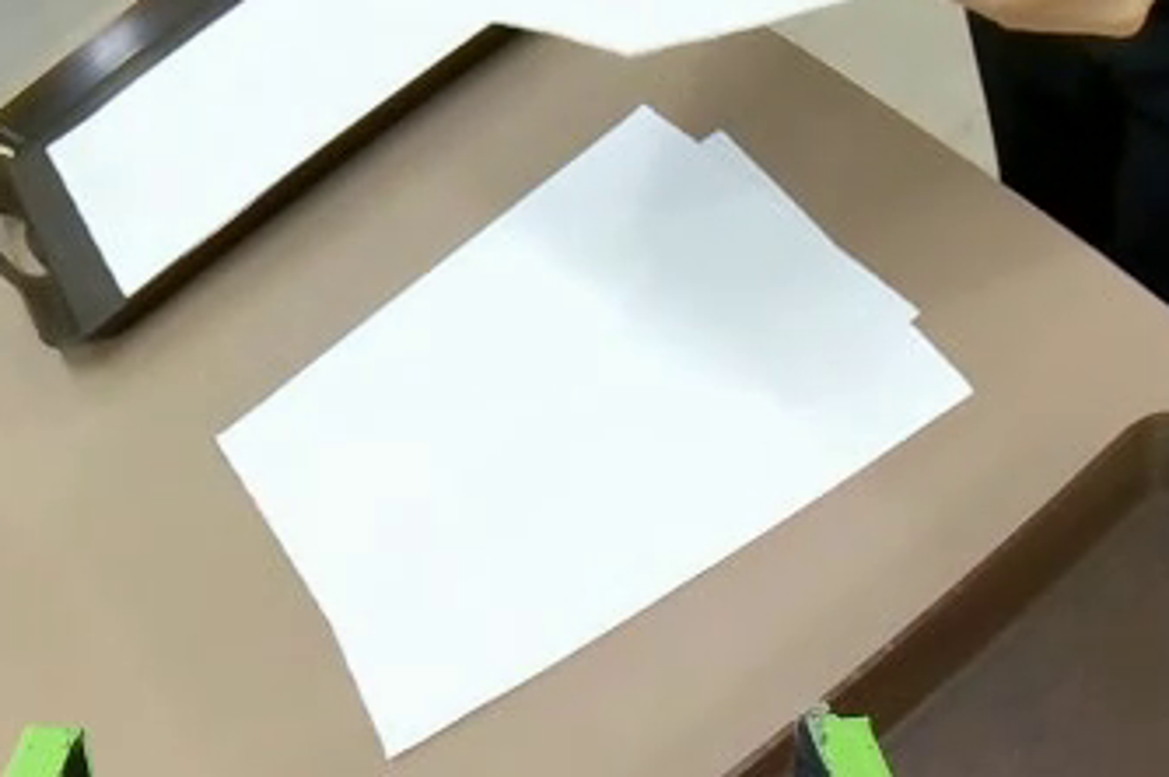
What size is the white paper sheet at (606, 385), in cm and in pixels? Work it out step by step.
Actual span ≈ 29.5 cm
Endpoints: (309, 584), (821, 242)
Span in the image = √((821 − 309)² + (584 − 242)²) = 616 px
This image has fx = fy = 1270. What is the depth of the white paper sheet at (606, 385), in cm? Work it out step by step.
Distance = focal length × actual span ÷ span in the image = 1270 × 29.5 ÷ 616 = 60.8 cm
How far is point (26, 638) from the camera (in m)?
0.648
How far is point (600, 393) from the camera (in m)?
0.588
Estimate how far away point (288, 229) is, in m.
0.741
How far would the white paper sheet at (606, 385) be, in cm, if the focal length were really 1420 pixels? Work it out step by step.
Distance = focal length × actual span ÷ span in the image = 1420 × 29.5 ÷ 616 = 68.0 cm
